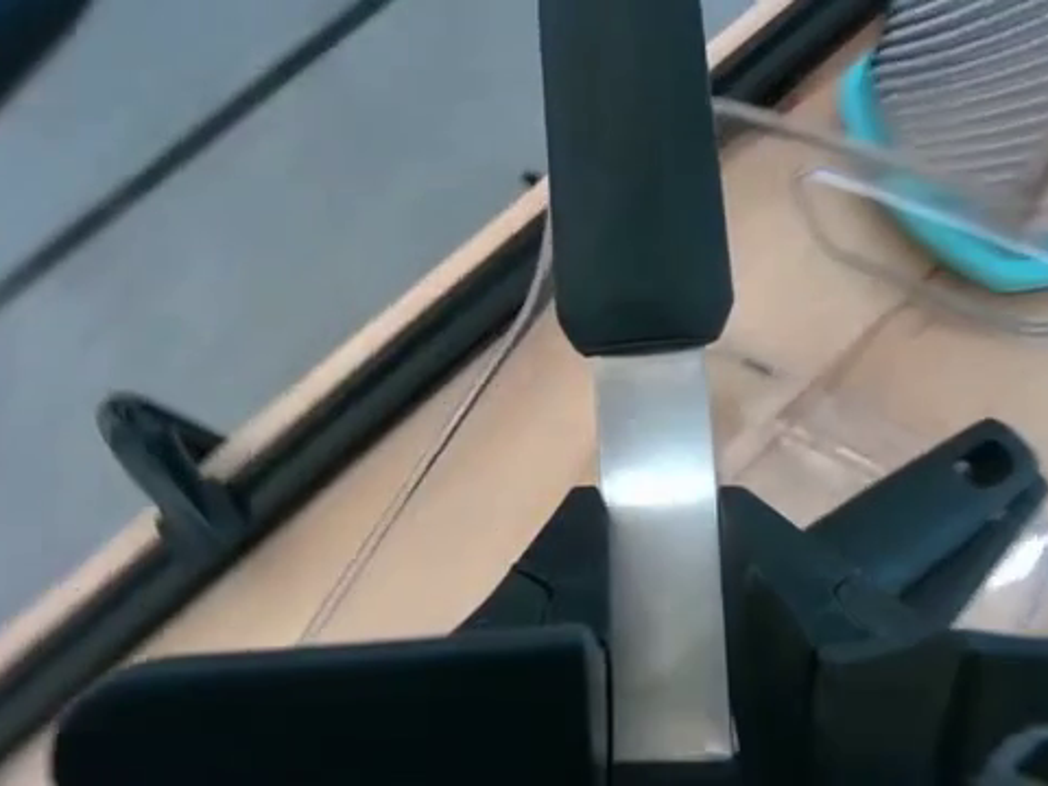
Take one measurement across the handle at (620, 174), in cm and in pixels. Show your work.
Physical size: about 2.4 cm
Edges: (551, 179), (718, 168)
Apparent size = sqrt((718 - 551)^2 + (179 - 168)^2) = 167 px
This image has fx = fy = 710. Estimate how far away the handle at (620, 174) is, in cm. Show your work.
Distance = focal length * physical size / apparent size = 710 * 2.4 / 167 = 10.2 cm
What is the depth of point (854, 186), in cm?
26.8
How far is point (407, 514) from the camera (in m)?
0.258
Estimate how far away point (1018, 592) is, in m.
0.213
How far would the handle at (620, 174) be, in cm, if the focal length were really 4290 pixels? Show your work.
Distance = focal length * physical size / apparent size = 4290 * 2.4 / 167 = 61.7 cm
